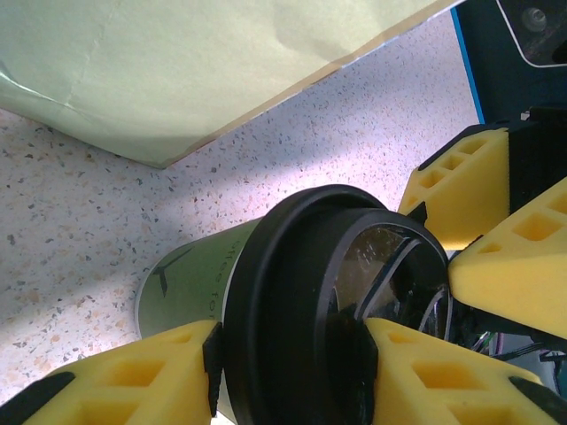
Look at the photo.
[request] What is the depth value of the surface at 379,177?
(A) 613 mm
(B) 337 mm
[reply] B
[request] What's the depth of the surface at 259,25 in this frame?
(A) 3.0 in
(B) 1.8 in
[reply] A
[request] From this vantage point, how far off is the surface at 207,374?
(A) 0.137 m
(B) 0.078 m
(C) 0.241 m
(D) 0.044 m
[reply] B
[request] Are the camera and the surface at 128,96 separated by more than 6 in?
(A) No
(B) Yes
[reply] A
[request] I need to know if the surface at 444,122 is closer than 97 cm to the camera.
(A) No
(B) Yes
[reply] B
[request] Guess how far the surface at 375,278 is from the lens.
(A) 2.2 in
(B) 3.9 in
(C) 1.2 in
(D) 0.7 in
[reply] B
